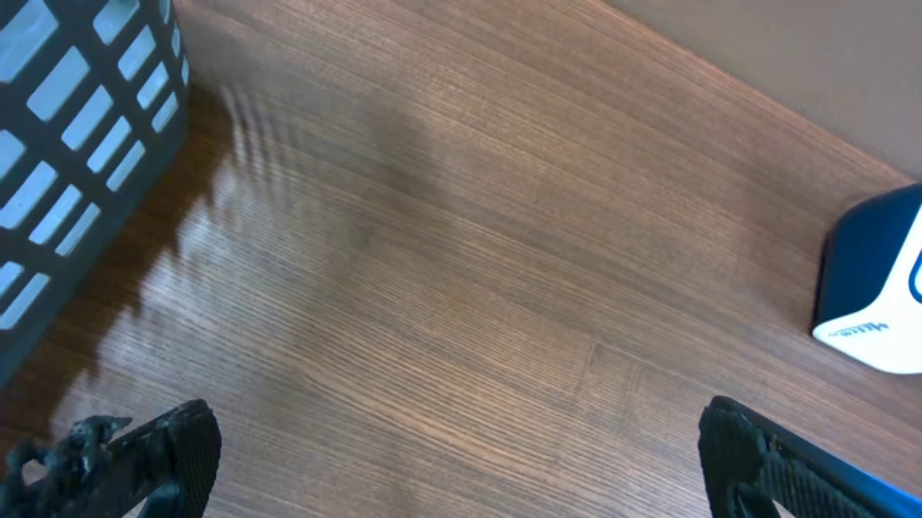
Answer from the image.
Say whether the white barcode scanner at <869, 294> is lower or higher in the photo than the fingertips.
In the photo, the white barcode scanner at <869, 294> appears higher than the fingertips.
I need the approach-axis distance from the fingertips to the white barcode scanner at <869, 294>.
Looks like 20.1 centimeters.
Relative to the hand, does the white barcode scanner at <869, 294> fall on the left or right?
Right, I think.
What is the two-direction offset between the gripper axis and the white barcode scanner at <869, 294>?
Go 27.6 centimeters to the right and 8.6 centimeters down.
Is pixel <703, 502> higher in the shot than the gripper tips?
No.
